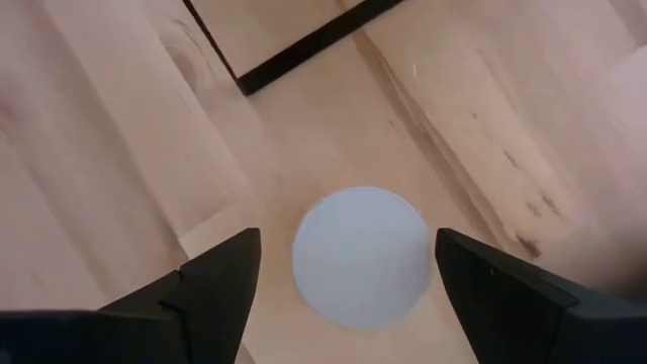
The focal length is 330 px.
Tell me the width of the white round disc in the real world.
About 4.6 centimetres across.
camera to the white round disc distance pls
It's about 11.0 centimetres away.
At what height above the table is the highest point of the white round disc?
Its top is 5.9 centimetres up.
